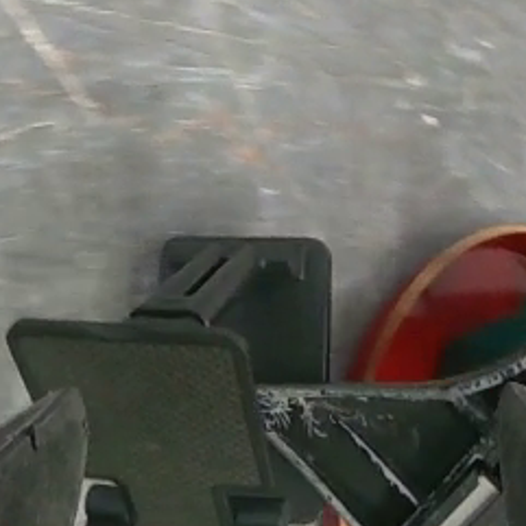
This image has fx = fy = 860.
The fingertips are 20.6 centimeters off the tabletop.
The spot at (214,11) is 0.0 centimeters above the tabletop.
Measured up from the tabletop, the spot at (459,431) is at 12.1 centimeters.
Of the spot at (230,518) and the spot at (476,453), the spot at (476,453) is higher.
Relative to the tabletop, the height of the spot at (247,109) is 0.0 centimeters.
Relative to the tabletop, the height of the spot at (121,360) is 11.4 centimeters.
